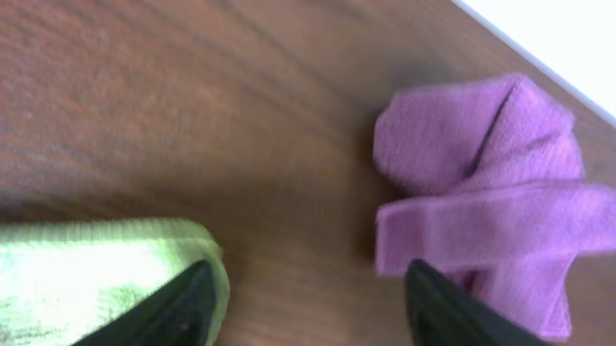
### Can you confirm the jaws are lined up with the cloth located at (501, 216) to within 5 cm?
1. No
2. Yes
1

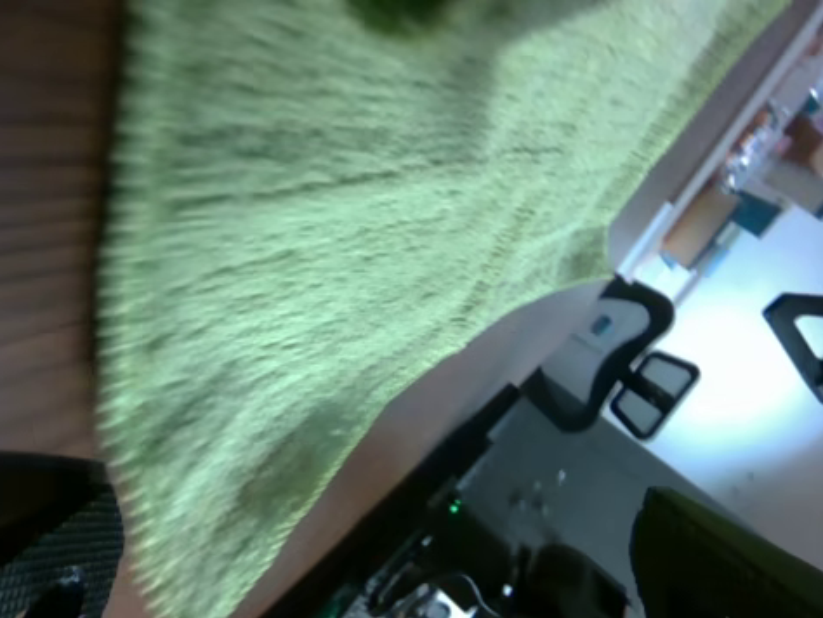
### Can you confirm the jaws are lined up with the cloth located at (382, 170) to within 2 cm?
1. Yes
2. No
2

